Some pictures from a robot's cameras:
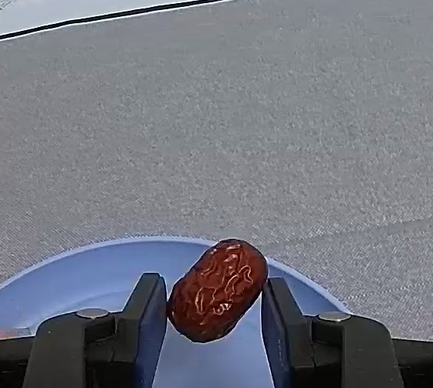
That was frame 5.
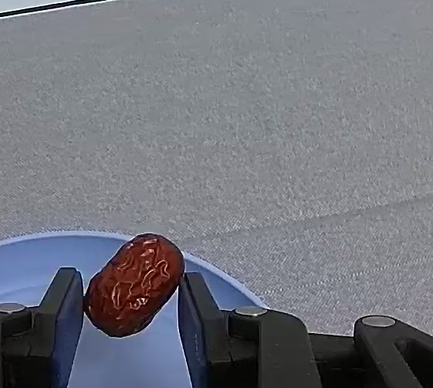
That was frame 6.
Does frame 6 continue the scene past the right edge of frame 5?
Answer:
yes
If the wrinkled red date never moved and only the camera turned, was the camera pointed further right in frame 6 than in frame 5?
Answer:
yes
